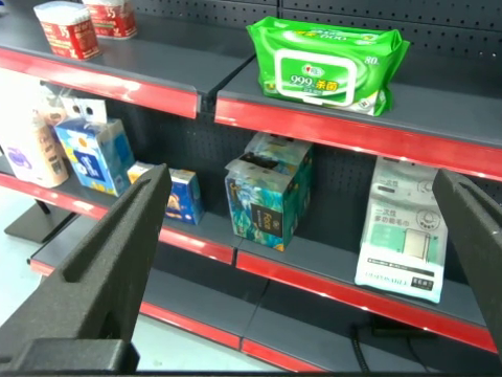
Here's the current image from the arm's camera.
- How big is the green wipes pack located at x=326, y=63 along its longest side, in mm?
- I'd say 189 millimeters.
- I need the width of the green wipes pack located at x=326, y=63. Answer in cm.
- It's about 10.9 centimeters across.
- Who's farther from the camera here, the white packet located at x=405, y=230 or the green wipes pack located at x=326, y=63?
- The white packet is more distant.
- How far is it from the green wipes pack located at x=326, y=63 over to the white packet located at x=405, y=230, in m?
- 0.431 meters
